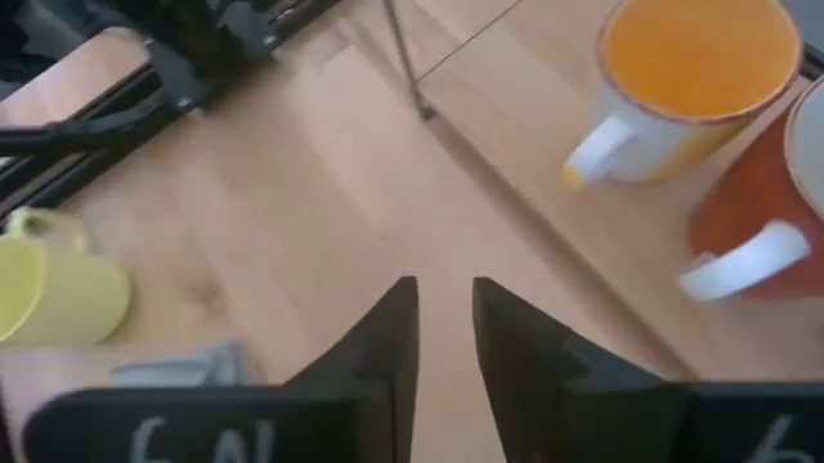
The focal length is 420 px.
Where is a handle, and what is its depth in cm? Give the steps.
Location: (777, 248)
Endpoints: (735, 249), (755, 283)
Size in pixels = √((755 − 735)² + (283 − 249)²) = 39 px
Physical size ≈ 1.5 cm
Distance = focal length × physical size / size in pixels = 420 × 1.5 / 39 = 16.2 cm
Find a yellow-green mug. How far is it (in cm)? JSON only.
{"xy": [65, 284], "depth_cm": 32.2}
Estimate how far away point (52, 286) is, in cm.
31.1
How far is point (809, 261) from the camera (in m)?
0.173
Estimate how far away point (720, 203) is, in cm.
21.7
